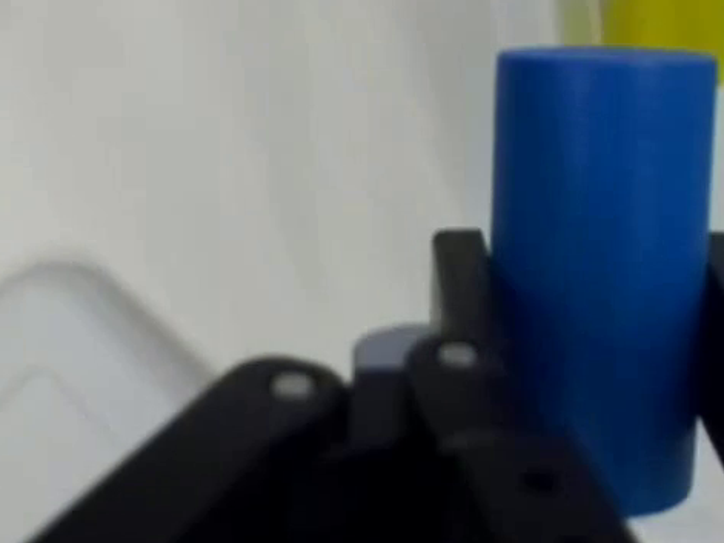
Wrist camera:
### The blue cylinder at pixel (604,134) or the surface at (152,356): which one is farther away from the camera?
The surface at (152,356), by depth.

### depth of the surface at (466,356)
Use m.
The depth is 0.128 metres.

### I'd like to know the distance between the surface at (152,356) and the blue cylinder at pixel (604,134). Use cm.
~21.7 centimetres

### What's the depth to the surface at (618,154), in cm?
Approximately 14.4 centimetres.

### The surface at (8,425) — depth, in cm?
It's roughly 33.7 centimetres from the lens.

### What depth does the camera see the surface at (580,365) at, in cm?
Somewhere near 14.8 centimetres.

